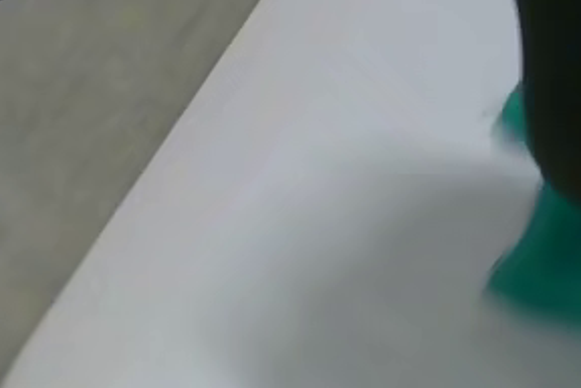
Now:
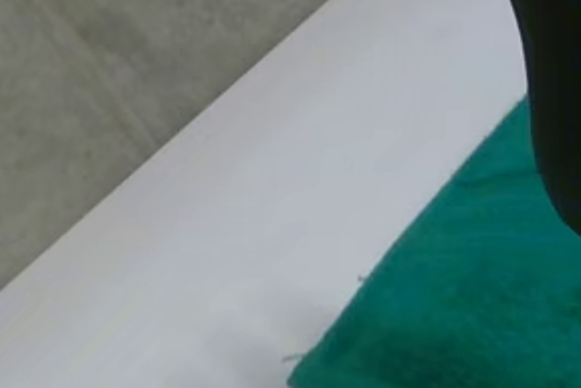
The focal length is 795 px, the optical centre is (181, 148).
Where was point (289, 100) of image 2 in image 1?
out of view
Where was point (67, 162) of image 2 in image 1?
out of view
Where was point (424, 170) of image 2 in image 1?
out of view
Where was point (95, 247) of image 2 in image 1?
out of view
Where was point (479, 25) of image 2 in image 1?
out of view
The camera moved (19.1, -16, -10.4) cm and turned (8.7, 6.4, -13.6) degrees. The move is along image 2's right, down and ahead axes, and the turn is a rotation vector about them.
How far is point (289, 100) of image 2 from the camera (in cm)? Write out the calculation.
Match in image 1: out of view, so can't triangulate
Depth by eye ≈ 56.5 cm
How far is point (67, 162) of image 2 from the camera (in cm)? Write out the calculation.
Match in image 1: out of view, so can't triangulate
Depth by eye ≈ 66.4 cm
